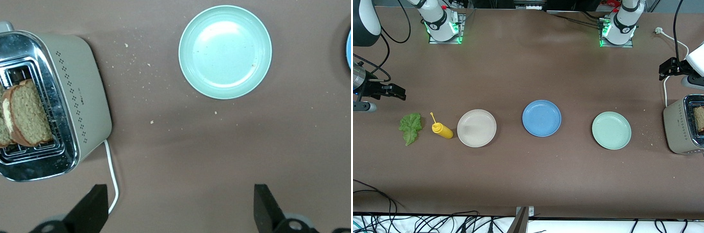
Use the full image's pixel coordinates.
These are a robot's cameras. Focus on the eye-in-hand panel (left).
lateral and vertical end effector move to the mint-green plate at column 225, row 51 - right: 7.2 centimetres; up: 12.5 centimetres
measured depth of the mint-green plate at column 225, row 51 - 54.5 centimetres
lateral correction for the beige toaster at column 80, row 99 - left
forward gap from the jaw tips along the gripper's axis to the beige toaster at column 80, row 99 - 28.6 centimetres
